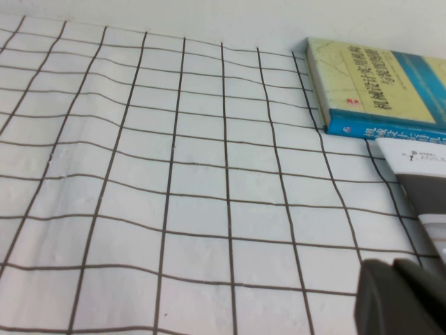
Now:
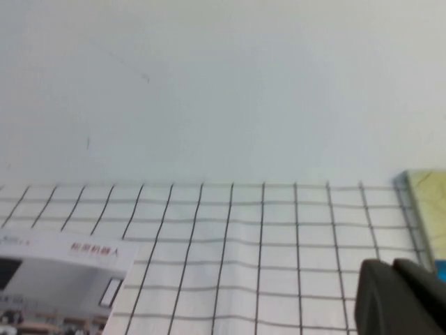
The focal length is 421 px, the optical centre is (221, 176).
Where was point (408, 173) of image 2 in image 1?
[308, 40]
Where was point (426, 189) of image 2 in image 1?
[325, 53]
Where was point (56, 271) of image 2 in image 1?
out of view
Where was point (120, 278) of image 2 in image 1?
out of view
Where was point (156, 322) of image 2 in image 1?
out of view
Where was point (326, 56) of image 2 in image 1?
out of view
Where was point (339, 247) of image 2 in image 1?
[228, 96]
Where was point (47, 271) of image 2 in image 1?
out of view
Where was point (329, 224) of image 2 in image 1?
[219, 76]
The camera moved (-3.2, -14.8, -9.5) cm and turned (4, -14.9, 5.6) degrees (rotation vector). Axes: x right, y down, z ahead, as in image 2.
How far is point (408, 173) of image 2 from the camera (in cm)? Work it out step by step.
Same point in image 1: (308, 40)
Lens distortion: small
Corrected for the turn = (308, 40) rotated by (-4, 14.9, -5.6) degrees = (414, 48)
Shift in y = 48 - 173 = -125 px
Pixels from centre = 48 - 176 = -128 px
Depth = (focal length · move down - pixels from centre · move ahead) / shift = (421 · (-14.8) - (-128) · (-9.5)) / (-125) = (-6230.8 - 1216) / (-125) = -7446.8 / (-125) = 59.6 cm
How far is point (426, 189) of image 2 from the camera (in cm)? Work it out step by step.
Same point in image 1: (325, 53)
Lens distortion: small
Corrected for the turn = (325, 53) rotated by (-4, 14.9, -5.6) degrees = (436, 58)
Shift in y = 58 - 189 = -131 px
Pixels from centre = 58 - 176 = -118 px
Depth = (focal length · move down - pixels from centre · move ahead) / shift = (421 · (-14.8) - (-118) · (-9.5)) / (-131) = (-6230.8 - 1121) / (-131) = -7351.8 / (-131) = 56.1 cm
